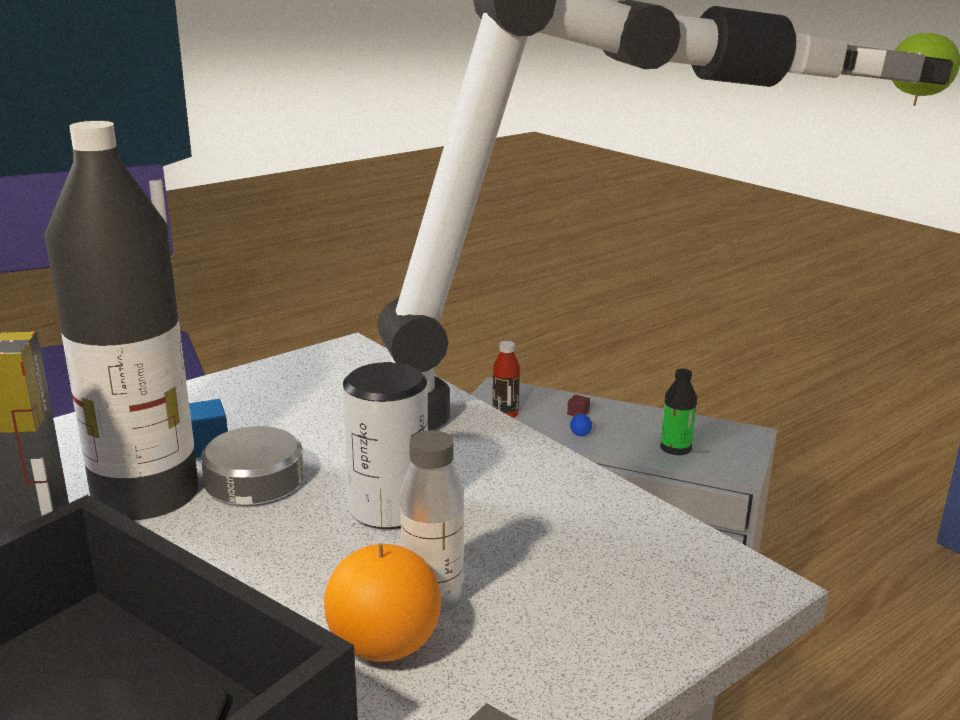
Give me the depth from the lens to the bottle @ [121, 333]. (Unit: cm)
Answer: It's about 74.8 cm away.
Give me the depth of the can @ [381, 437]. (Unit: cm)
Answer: It's about 76.6 cm away.
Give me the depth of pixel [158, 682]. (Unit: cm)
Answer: It's about 63.9 cm away.
